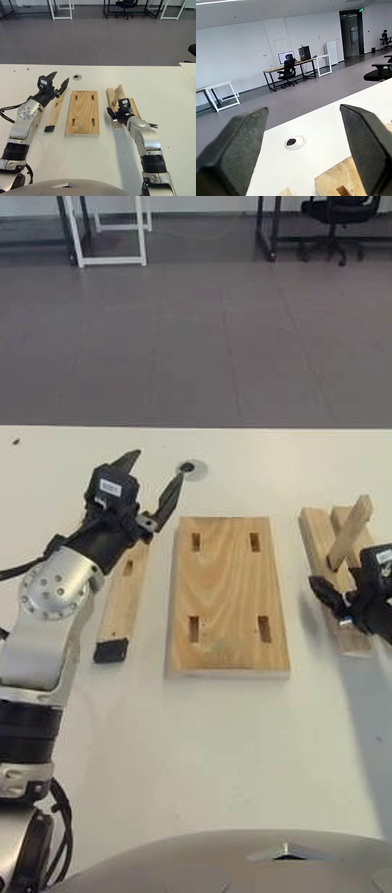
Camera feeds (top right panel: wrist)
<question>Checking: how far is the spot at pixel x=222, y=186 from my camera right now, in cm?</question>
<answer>5.0 centimetres</answer>
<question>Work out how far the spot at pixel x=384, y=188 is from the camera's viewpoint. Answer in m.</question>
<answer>0.052 metres</answer>
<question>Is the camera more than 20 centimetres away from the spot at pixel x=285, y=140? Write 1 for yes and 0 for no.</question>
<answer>1</answer>
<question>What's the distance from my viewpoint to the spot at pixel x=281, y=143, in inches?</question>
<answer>14.6 inches</answer>
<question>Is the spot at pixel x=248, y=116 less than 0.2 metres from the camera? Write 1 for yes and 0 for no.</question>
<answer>1</answer>
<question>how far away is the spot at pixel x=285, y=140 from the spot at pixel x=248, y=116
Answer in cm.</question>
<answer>33.4 centimetres</answer>
